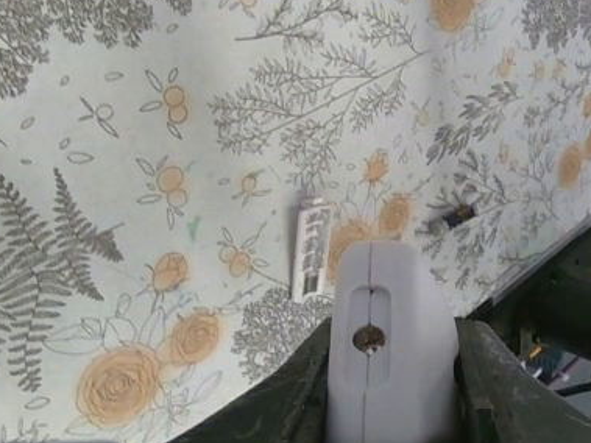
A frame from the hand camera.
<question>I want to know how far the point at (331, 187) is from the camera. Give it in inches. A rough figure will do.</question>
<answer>15 in.</answer>
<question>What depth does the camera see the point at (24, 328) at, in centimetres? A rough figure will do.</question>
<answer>29 cm.</answer>
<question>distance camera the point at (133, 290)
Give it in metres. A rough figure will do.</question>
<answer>0.32 m.</answer>
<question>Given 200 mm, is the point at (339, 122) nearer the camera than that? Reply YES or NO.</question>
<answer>NO.</answer>
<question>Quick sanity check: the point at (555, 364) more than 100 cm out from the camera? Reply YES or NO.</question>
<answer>NO.</answer>
